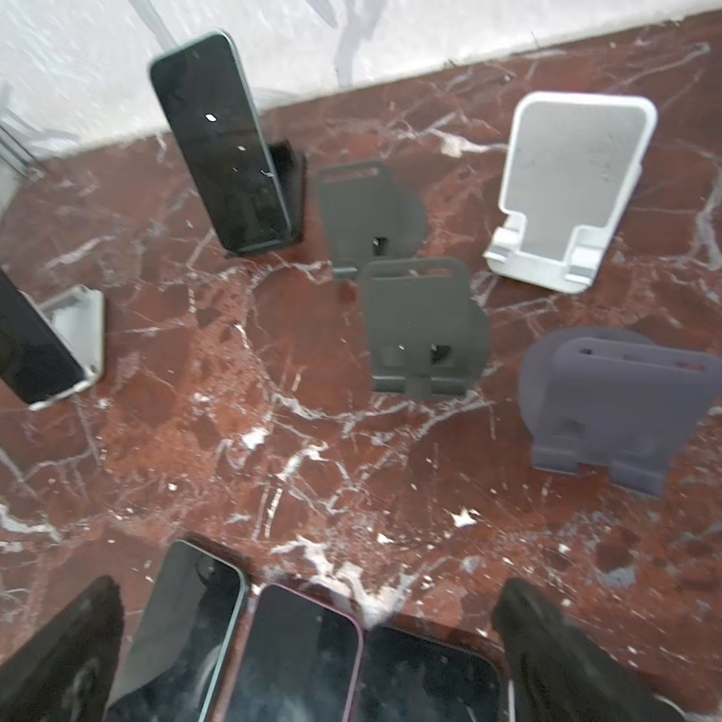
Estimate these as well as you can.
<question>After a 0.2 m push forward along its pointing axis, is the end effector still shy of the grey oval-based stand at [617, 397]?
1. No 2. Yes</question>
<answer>1</answer>
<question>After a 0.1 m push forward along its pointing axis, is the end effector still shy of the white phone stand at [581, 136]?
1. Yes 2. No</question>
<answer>1</answer>
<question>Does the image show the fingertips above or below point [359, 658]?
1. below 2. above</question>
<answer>2</answer>
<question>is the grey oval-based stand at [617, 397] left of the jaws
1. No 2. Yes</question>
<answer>1</answer>
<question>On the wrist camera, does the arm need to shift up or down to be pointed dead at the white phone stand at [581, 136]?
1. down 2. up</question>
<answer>2</answer>
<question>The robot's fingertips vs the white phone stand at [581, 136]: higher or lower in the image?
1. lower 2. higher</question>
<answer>1</answer>
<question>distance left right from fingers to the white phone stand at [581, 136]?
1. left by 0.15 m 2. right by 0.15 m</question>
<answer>2</answer>
